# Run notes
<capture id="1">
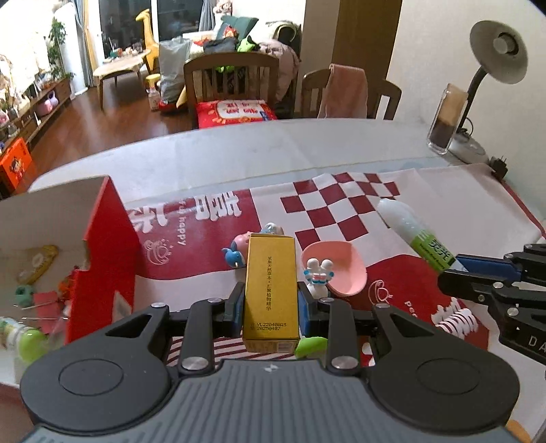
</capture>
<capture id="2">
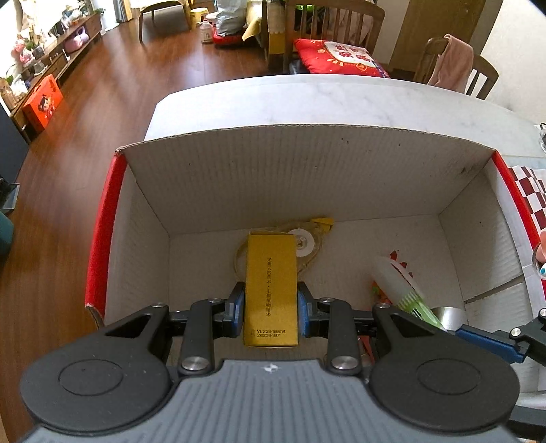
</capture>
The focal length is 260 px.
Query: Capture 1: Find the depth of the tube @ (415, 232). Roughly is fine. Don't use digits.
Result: Fifteen centimetres.
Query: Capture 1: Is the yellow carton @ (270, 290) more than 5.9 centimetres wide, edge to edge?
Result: No.
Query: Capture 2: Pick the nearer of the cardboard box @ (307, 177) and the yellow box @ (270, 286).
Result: The yellow box.
